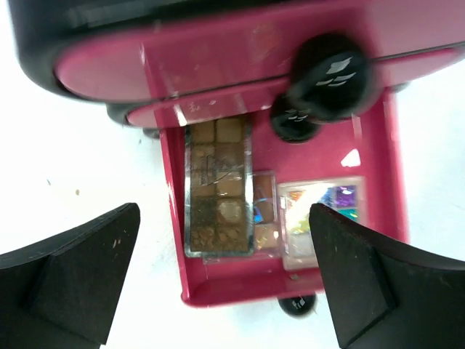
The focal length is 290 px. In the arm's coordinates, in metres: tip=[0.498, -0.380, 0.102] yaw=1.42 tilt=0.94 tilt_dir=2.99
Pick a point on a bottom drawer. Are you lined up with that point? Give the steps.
Bottom drawer: pixel (371, 156)
Where the gripper would land, going straight down: (227, 204)
Offset right in the picture ≈ 0.117 m
Offset up in the picture ≈ 0.037 m
Picture right, in the arm's axes = (cos(yaw), sin(yaw)) = (cos(1.42), sin(1.42)) = (0.150, 0.989)
Picture up, in the arm's axes = (-sin(yaw), cos(yaw)) = (-0.989, 0.150)
Move = offset right × picture right + offset up × picture up = 0.117 × (0.150, 0.989) + 0.037 × (-0.989, 0.150) = (-0.019, 0.121) m
Goal = tip + move = (0.498, -0.380) + (-0.019, 0.121) = (0.479, -0.259) m
Distance to move = √((-0.019)² + 0.121²) = 0.122 m
Lined up (within 0.02 m)? 0.122 ≥ 0.02, so no
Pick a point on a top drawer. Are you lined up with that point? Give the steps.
Top drawer: pixel (218, 58)
Where the gripper would land, going straight down: (227, 204)
Offset right in the picture ≈ 0.001 m
Offset up in the picture ≈ 0.054 m
Picture right, in the arm's axes = (cos(yaw), sin(yaw)) = (cos(1.42), sin(1.42)) = (0.150, 0.989)
Picture up, in the arm's axes = (-sin(yaw), cos(yaw)) = (-0.989, 0.150)
Move = offset right × picture right + offset up × picture up = 0.001 × (0.150, 0.989) + 0.054 × (-0.989, 0.150) = (-0.053, 0.009) m
Goal = tip + move = (0.498, -0.380) + (-0.053, 0.009) = (0.445, -0.371) m
Distance to move = √((-0.053)² + 0.009²) = 0.054 m
Lined up (within 0.02 m)? 0.054 ≥ 0.02, so no
